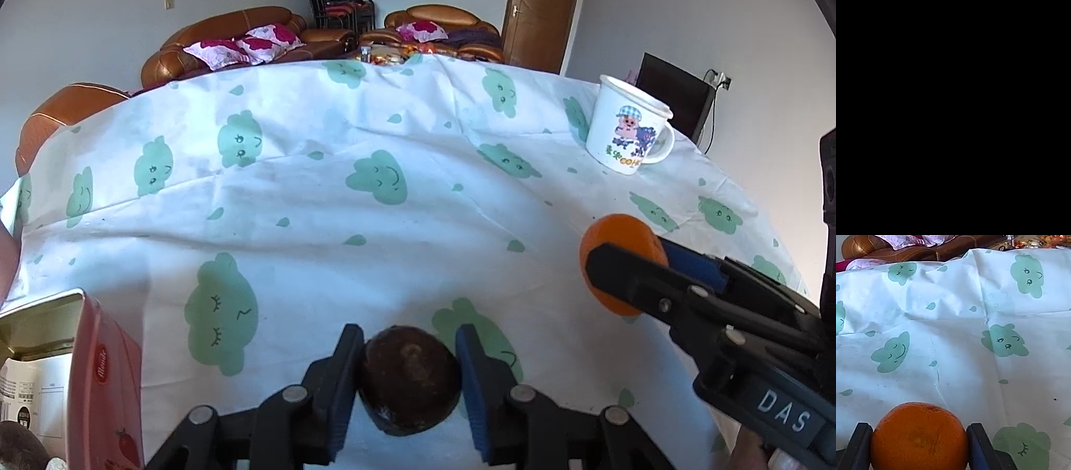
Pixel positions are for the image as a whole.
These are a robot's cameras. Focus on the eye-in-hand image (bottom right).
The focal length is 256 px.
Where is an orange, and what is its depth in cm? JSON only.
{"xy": [920, 449], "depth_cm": 9.9}
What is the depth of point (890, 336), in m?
0.315
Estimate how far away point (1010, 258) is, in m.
0.308
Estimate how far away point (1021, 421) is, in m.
0.168
